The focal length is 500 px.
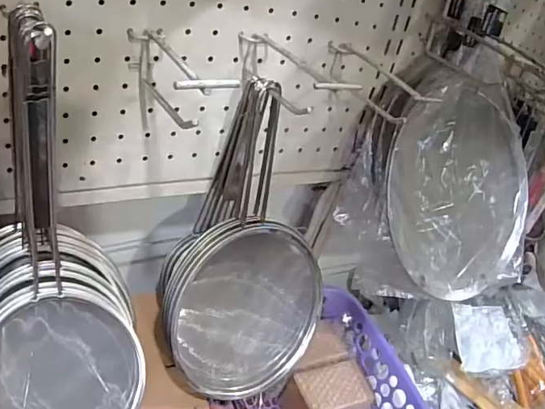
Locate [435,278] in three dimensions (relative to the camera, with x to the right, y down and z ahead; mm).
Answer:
(227, 92, 651)

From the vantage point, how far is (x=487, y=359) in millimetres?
907

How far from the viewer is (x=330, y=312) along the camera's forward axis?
0.881m

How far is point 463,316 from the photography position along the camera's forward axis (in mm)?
967

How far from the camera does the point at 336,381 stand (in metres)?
0.789

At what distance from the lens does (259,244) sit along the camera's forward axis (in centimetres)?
61.6

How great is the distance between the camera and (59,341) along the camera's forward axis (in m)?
0.433

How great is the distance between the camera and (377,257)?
62.8 centimetres

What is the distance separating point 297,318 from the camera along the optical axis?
637mm

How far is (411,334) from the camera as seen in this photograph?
2.922 ft
